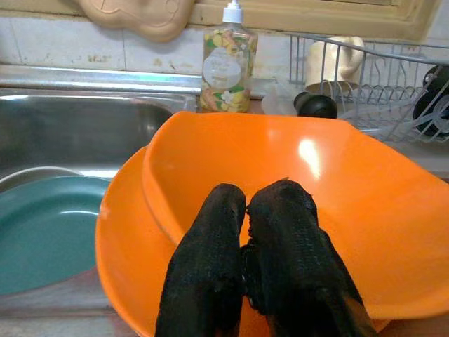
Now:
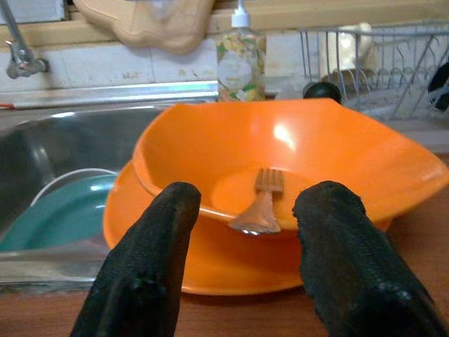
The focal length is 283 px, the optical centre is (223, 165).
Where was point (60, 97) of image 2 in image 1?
[7, 75]
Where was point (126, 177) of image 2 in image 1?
[114, 198]
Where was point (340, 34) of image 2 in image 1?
[330, 44]
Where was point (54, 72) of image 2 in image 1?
[1, 43]
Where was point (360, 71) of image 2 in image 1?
[348, 84]
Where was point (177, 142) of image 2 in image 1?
[183, 160]
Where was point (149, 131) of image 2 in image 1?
[154, 147]
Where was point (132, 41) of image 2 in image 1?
[102, 19]
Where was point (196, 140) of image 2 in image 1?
[202, 156]
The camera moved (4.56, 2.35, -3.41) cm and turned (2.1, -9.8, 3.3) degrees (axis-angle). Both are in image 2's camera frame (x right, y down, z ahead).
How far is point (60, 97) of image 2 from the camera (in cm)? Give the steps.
In image 1: (7, 75)
Lens distortion: small
Without the rotation = (7, 75) rotated by (-2.1, 9.8, -3.3) degrees = (73, 105)
Shift in x = 73 − 60 = 13 px
Pixels from centre = 73 − 223 = -150 px
Depth = (focal length × move right − pixels from centre × move ahead) / shift = (283 × 4.56 − (-150) × (-3.41)) / 13 = (1290.48 − 511.5) / 13 = 778.98 / 13 = 59.9 cm
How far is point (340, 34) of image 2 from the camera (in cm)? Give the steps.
In image 1: (330, 44)
Lens distortion: small
Without the rotation = (330, 44) rotated by (-2.1, 9.8, -3.3) degrees = (380, 39)
Shift in x = 380 − 340 = 40 px
Pixels from centre = 380 − 223 = 157 px
Depth = (focal length × move right − pixels from centre × move ahead) / shift = (283 × 4.56 − 157 × (-3.41)) / 40 = (1290.48 − (-535.37)) / 40 = 1825.85 / 40 = 45.6 cm
